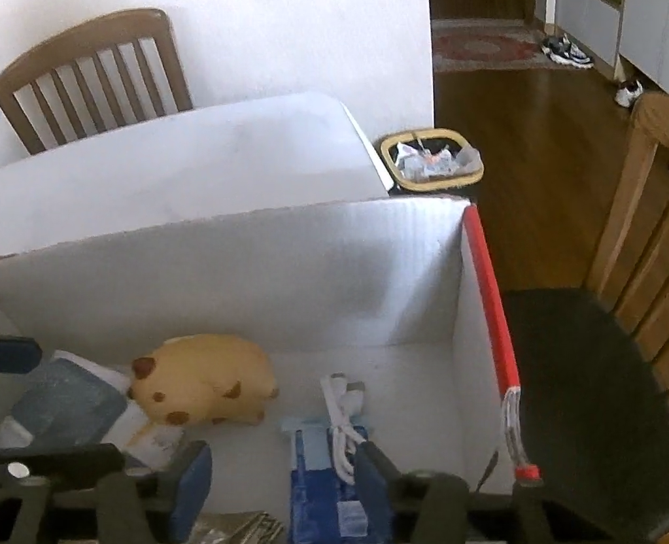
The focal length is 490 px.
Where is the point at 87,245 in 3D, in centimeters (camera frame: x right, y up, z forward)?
(-11.9, 1.6, 21.5)

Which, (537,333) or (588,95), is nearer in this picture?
(537,333)

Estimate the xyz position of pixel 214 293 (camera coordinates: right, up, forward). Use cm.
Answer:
(-6.1, -1.0, 24.3)

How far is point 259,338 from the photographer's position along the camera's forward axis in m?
0.27

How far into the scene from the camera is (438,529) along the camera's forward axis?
0.226ft

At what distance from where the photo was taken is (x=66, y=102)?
38.20 inches

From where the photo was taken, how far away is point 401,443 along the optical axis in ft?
0.78

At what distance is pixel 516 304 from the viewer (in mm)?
643

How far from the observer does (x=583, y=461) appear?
1.565 ft

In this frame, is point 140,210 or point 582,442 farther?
point 582,442

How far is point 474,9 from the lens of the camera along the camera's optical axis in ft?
7.70

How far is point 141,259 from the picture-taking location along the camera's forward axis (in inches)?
8.79

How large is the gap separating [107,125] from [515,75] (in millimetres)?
1783

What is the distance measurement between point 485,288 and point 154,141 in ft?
1.34

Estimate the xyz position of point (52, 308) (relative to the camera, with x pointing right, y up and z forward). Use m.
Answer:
(-0.157, -0.017, 0.240)

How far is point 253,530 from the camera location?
0.20 metres

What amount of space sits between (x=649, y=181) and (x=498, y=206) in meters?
0.63

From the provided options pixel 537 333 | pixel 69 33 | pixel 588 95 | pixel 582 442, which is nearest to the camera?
pixel 582 442

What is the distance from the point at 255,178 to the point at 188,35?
78.0 centimetres

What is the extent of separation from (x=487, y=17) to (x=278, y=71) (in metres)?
1.91

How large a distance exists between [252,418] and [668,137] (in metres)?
0.55

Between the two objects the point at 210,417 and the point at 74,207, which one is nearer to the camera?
the point at 210,417

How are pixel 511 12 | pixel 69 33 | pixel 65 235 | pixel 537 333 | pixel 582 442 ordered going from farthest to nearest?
pixel 511 12 → pixel 69 33 → pixel 537 333 → pixel 582 442 → pixel 65 235
